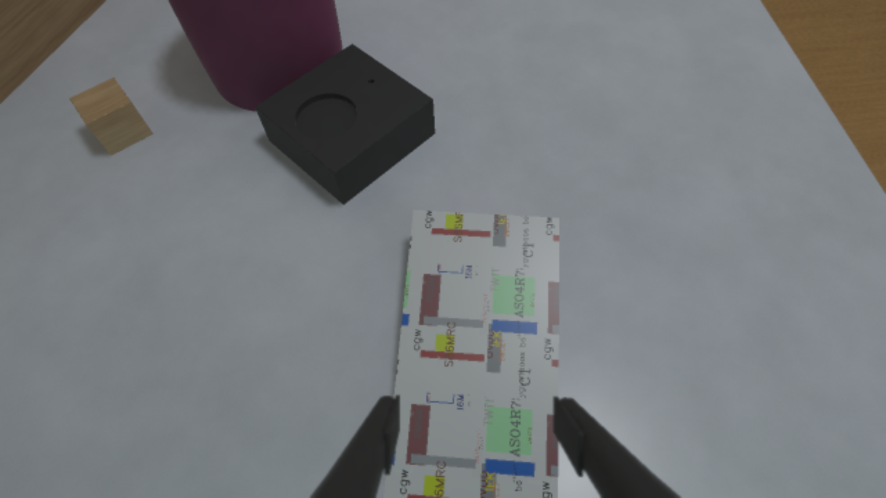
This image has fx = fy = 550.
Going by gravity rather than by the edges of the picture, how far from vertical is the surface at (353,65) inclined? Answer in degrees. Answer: 90
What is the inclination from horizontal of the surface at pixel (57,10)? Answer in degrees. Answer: 90
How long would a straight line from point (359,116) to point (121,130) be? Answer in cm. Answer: 17
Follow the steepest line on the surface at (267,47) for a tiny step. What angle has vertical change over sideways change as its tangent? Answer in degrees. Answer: 89
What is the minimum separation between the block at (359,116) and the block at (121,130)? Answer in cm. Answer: 9
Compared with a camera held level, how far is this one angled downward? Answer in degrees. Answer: 59
